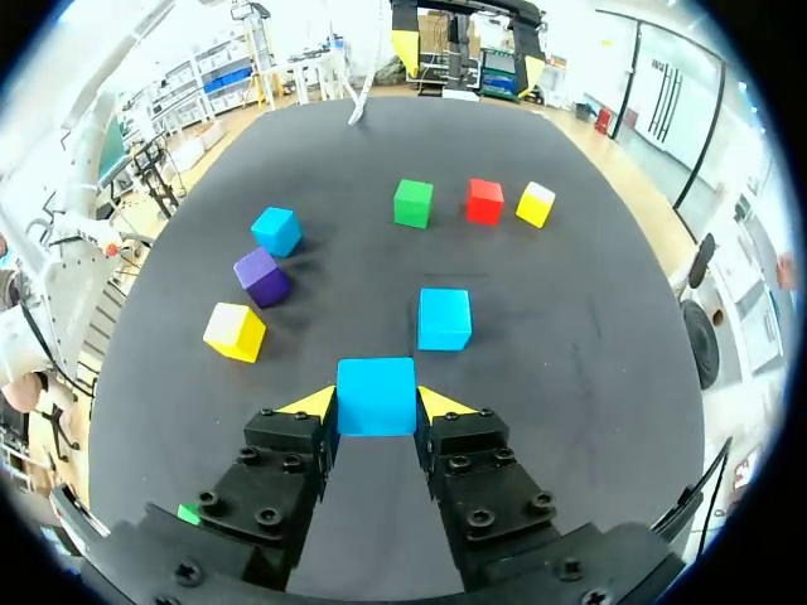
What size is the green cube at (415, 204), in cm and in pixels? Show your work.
Physical size ≈ 3.2 cm
Edges: (393, 200), (430, 207)
Apparent size = √((430 − 393)² + (207 − 200)²) = 38 px
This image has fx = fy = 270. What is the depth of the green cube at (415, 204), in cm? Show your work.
Distance = focal length × physical size ÷ apparent size = 270 × 3.2 ÷ 38 = 22.7 cm
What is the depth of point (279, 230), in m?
0.202
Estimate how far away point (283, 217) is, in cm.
20.9
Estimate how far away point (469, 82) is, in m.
2.614
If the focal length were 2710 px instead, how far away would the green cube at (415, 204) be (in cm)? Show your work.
Distance = focal length × physical size ÷ apparent size = 2710 × 3.2 ÷ 38 = 228.2 cm
